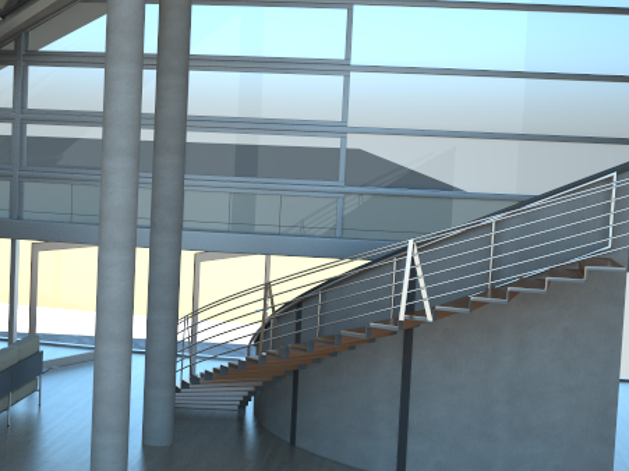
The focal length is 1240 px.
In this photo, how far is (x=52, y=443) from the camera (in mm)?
14360

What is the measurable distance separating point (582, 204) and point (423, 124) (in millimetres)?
5526

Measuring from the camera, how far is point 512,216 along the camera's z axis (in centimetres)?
1184

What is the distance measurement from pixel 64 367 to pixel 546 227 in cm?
885

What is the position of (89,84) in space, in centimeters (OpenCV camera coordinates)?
(-339, -229, 1844)

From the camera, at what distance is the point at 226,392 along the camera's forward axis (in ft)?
51.8

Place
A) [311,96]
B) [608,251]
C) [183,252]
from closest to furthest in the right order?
[608,251] < [311,96] < [183,252]

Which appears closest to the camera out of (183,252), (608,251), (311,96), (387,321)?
(608,251)

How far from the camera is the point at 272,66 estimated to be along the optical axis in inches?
713

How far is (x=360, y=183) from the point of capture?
18.3m

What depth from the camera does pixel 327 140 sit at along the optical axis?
18.2m

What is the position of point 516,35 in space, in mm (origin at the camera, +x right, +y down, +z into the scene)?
(2894, -2887, 18187)

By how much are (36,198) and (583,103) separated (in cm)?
824

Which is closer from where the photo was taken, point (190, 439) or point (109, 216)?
point (109, 216)

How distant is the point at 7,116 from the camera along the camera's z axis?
1864cm

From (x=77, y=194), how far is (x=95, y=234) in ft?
2.49

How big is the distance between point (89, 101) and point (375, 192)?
14.8 feet

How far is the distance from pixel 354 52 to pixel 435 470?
6.92m

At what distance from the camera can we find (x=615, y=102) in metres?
18.4

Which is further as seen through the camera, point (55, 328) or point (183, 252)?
point (183, 252)

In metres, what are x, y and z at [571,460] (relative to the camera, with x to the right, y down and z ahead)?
(2.64, 2.33, 13.16)

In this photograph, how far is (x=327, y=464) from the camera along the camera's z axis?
14.3 meters
